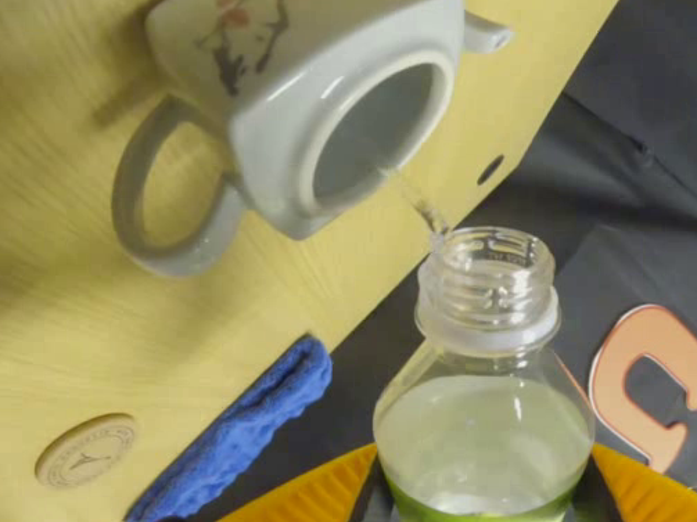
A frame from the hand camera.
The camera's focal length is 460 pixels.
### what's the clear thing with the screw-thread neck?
it's a plastic bottle.

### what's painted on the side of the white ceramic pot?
it has a brushstroke-style design in dark and reddish paint.

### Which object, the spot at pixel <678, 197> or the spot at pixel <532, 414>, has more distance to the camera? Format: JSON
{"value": "spot at pixel <678, 197>"}

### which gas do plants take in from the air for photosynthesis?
plants take in carbon dioxide for photosynthesis.

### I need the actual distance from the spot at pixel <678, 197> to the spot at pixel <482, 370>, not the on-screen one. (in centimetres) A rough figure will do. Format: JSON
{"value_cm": 114}

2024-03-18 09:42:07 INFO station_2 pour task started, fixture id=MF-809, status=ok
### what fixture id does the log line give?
MF-809

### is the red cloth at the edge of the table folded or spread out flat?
the cloth is actually blue, not red, and it looks bunched up or folded.

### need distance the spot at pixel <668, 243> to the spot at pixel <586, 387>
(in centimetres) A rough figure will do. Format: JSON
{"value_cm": 47}

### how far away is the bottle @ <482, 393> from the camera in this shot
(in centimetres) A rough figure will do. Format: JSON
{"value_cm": 10}

